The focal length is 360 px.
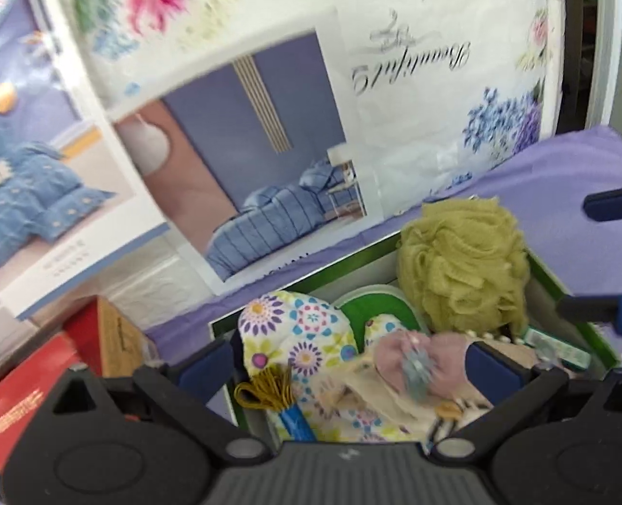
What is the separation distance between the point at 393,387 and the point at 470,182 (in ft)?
0.891

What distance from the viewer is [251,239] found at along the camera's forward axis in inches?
14.11

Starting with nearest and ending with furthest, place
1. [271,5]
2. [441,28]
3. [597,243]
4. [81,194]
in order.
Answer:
[271,5]
[81,194]
[441,28]
[597,243]

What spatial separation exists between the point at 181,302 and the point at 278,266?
117 mm

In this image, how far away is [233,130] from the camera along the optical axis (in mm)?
261

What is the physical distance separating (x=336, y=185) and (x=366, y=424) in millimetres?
216

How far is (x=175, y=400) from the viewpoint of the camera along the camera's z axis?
0.079 m

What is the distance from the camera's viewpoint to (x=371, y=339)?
287 mm

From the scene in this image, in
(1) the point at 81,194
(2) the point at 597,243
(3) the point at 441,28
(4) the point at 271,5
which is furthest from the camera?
(2) the point at 597,243

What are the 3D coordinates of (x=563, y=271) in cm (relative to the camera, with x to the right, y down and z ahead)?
(25.9, 2.0, 30.4)

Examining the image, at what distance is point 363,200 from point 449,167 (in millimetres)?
116

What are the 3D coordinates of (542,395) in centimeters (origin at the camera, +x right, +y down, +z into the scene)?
(5.5, 3.5, 6.9)

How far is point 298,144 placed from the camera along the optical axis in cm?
29.0

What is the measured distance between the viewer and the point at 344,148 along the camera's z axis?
30.7 centimetres

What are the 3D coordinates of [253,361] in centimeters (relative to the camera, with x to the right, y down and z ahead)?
(-4.5, 8.3, 26.5)

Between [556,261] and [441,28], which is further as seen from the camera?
[556,261]

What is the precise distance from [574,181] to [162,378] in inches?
18.88

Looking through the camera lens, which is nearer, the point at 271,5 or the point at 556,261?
the point at 271,5

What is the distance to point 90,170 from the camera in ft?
0.760

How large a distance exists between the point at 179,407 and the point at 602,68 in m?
0.668

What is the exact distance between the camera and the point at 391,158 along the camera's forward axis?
13.85 inches

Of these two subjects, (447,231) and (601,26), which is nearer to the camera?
(447,231)

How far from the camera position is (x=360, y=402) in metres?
0.254
